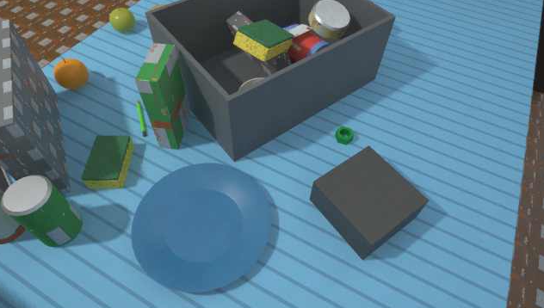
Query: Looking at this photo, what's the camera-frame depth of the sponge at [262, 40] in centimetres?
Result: approximately 63.0 centimeters
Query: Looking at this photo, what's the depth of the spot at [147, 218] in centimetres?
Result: approximately 61.2 centimeters
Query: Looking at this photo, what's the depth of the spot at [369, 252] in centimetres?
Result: approximately 57.5 centimeters
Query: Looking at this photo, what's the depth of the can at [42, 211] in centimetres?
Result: approximately 51.1 centimeters
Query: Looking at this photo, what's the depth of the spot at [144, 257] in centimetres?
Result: approximately 56.9 centimeters
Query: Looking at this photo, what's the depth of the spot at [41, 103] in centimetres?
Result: approximately 65.6 centimeters
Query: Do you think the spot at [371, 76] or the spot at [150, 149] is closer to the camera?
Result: the spot at [150, 149]
